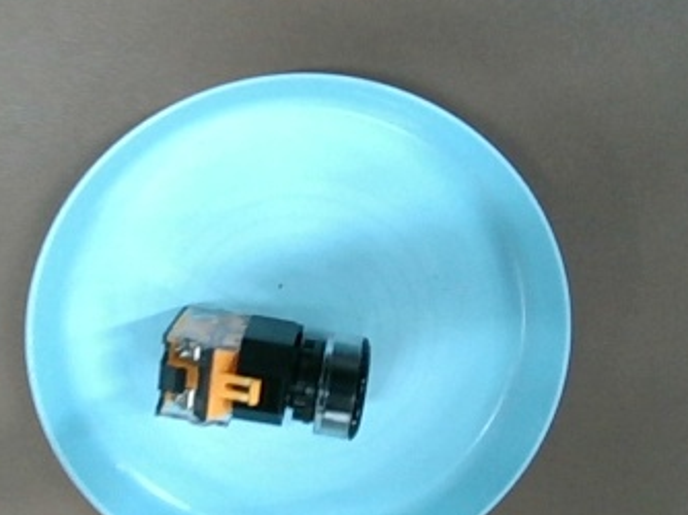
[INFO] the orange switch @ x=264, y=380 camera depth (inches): 9.8
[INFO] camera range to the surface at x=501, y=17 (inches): 10.8
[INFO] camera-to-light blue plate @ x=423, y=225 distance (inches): 11.0
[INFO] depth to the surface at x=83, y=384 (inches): 10.8
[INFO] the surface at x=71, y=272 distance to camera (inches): 10.3
